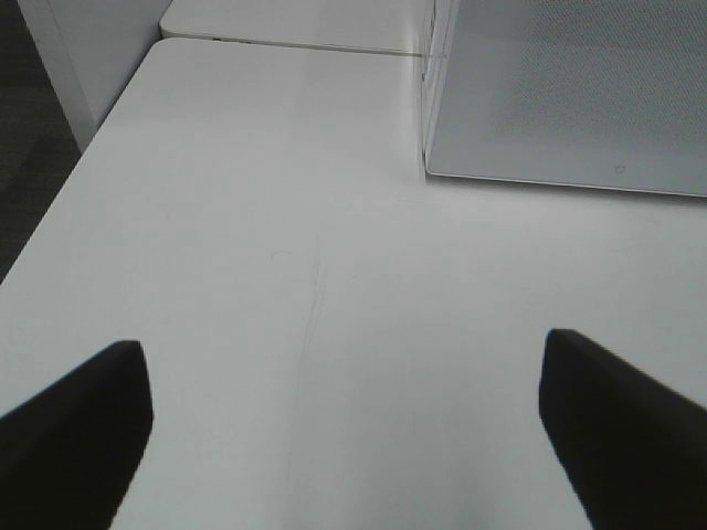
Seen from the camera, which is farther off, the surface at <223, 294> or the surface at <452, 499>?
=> The surface at <223, 294>.
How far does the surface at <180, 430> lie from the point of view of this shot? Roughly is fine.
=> 367 mm.
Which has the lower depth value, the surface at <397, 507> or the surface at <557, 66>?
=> The surface at <397, 507>.
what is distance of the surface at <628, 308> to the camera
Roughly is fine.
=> 450 mm.
